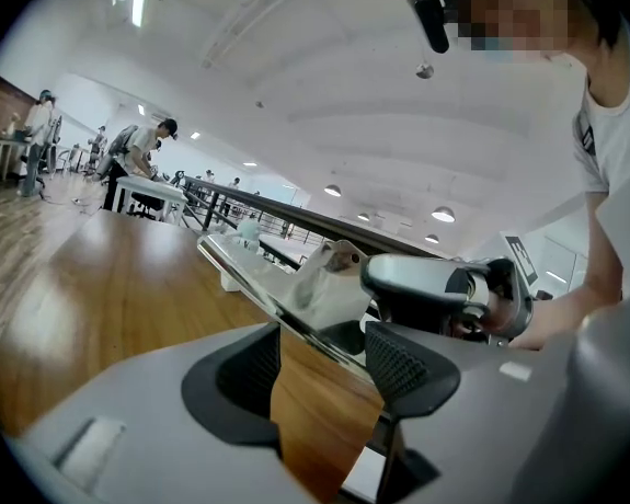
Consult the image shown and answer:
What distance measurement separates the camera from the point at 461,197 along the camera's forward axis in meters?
3.380

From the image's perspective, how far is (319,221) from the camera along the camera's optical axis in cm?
61.5

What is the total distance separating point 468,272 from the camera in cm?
9.3

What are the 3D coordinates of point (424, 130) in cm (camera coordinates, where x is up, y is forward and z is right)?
(228.7, 230.1, 206.1)

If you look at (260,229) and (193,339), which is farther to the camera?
(260,229)

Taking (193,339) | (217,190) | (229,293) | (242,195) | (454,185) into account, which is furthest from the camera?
(454,185)

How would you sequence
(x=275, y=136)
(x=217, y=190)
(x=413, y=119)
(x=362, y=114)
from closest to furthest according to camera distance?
(x=217, y=190)
(x=413, y=119)
(x=362, y=114)
(x=275, y=136)

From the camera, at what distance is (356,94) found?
2.224 m

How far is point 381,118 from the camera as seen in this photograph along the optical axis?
8.347ft

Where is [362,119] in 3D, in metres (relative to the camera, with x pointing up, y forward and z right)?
(2.765, 2.790, 0.968)

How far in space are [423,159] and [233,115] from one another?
453.5 centimetres

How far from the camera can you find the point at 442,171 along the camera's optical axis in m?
2.997

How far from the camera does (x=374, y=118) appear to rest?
103.46 inches

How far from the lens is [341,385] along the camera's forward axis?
24.6 cm

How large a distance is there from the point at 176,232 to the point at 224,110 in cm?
411.5

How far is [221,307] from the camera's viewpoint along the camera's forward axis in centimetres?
32.9

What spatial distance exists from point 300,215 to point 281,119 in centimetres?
450.6

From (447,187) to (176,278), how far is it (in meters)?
5.132

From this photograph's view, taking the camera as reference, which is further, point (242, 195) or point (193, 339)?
point (242, 195)

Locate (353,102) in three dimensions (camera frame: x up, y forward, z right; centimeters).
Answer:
(286.9, 242.9, 71.3)

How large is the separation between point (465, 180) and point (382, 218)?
10.983 feet

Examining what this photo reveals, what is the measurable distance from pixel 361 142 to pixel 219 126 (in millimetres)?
3435

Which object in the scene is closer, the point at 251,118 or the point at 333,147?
the point at 251,118
